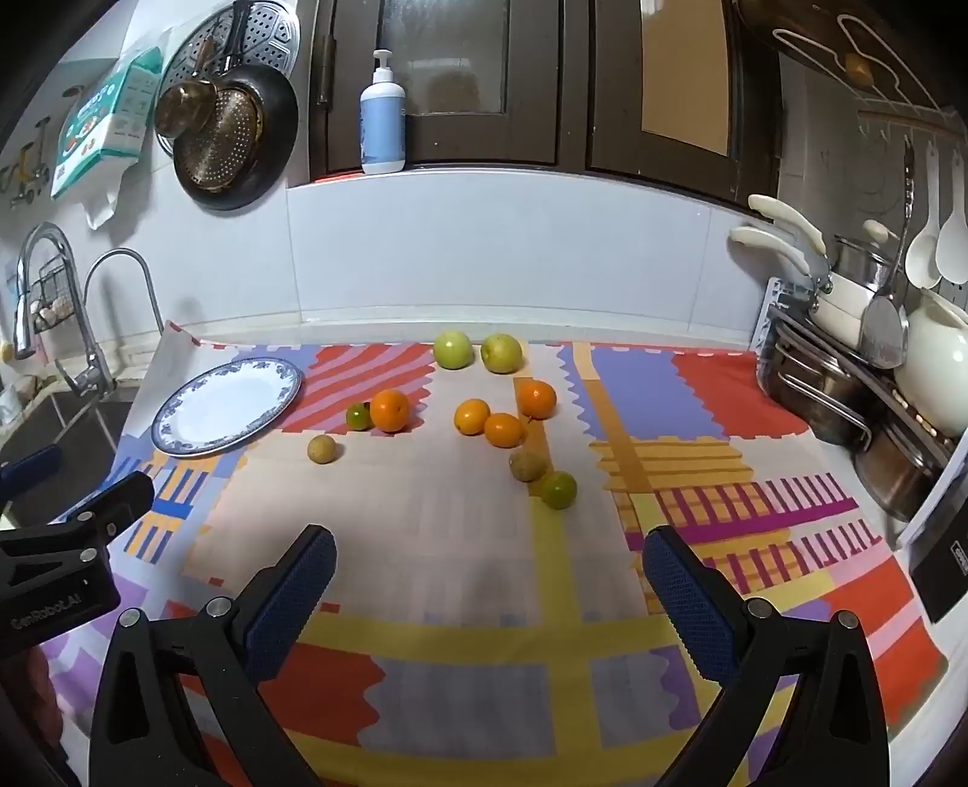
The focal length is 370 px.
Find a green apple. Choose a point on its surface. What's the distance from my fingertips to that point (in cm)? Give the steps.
Where the fingertips would meet: at (493, 519), depth: about 12.9 cm
Green apple: at (502, 353), depth: about 43.7 cm
Ahead = object depth - fingertip depth = 43.7 - 12.9 = 30.8 cm
Right of the fingertips: about 1.4 cm
Down from the fingertips: about -11.0 cm
Distance = sqrt(ahead^2 + right^2 + down^2) = sqrt(30.8^2 + 1.4^2 + (-11.0)^2) = 32.7 cm
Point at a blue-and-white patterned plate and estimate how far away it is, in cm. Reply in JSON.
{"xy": [219, 408], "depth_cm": 38.0}
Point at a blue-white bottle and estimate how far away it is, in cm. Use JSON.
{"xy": [381, 108], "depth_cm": 33.3}
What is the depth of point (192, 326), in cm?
48.5
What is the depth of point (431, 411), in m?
0.39
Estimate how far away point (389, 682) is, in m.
0.17
